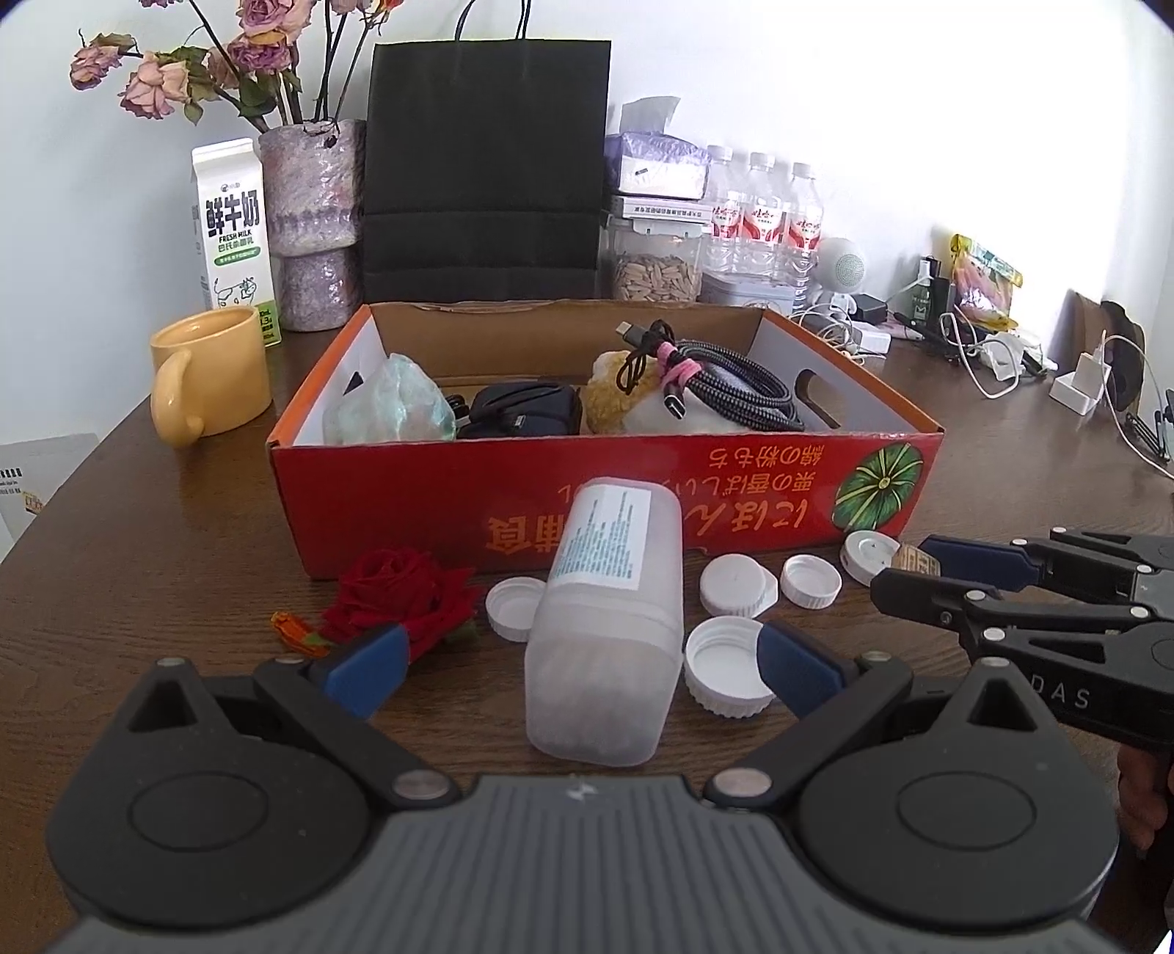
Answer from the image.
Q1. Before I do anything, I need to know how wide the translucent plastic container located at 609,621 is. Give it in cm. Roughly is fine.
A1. About 4 cm.

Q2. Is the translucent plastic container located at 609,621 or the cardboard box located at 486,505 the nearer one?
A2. The translucent plastic container.

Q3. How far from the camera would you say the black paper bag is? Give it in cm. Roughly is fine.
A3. About 50 cm.

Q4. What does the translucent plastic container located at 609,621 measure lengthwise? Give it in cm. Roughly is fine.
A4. About 10 cm.

